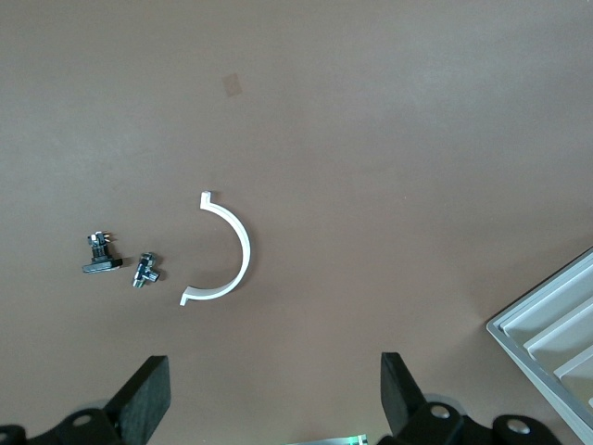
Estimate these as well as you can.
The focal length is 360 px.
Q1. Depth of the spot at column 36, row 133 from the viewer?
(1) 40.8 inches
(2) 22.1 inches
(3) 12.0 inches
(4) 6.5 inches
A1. 2

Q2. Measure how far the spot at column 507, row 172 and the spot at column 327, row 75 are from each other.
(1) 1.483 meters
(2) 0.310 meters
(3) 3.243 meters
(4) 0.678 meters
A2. 2

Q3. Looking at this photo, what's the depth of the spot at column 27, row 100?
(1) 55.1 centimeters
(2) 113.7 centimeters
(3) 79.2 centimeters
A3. 1

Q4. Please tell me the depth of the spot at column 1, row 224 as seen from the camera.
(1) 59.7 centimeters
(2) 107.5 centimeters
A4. 1

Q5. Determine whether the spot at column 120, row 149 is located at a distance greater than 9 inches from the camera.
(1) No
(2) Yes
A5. 2

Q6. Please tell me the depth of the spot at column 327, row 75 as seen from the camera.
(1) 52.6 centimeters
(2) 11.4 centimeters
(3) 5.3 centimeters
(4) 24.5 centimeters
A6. 1

